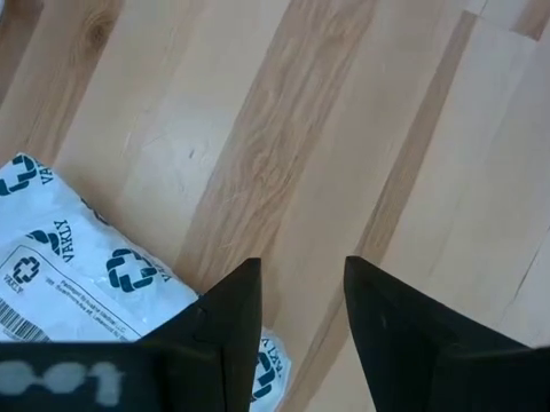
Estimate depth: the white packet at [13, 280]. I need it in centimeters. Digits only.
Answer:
16.7
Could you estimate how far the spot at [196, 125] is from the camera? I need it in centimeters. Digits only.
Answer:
21.0
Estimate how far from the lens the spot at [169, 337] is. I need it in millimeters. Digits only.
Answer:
61
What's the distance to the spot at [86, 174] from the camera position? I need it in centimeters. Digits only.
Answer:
21.2
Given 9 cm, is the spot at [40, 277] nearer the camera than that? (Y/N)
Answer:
N.
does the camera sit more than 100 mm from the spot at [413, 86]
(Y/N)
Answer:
Y.
